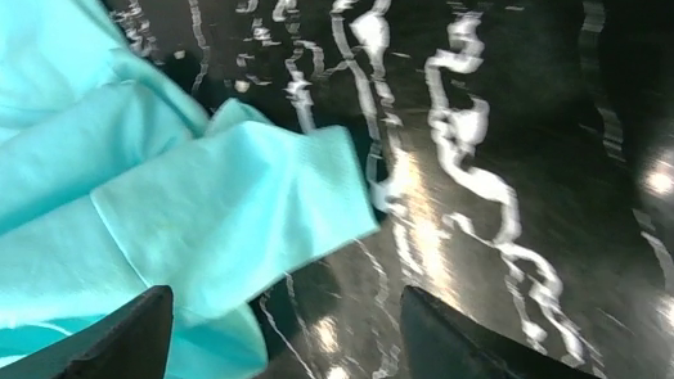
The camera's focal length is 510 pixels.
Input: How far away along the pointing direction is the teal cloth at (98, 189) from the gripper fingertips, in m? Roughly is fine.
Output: 0.09 metres
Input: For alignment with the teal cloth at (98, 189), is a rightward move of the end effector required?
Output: no
